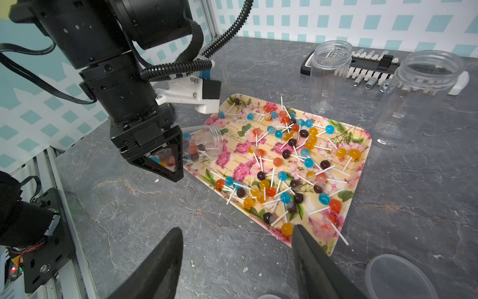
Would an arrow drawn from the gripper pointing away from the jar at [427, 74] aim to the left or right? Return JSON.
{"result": "left"}
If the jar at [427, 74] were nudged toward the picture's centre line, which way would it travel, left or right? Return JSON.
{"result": "left"}
